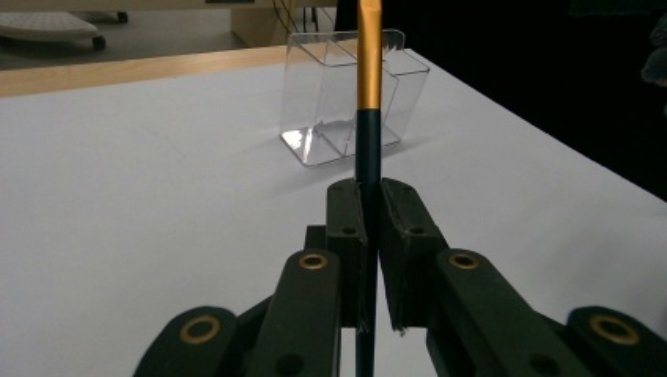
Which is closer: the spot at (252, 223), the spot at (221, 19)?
The spot at (252, 223)
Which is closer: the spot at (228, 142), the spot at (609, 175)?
The spot at (228, 142)
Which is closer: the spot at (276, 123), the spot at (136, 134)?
The spot at (136, 134)
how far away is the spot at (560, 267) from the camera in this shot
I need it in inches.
11.3 inches
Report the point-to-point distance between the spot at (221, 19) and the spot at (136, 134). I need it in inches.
81.6 inches
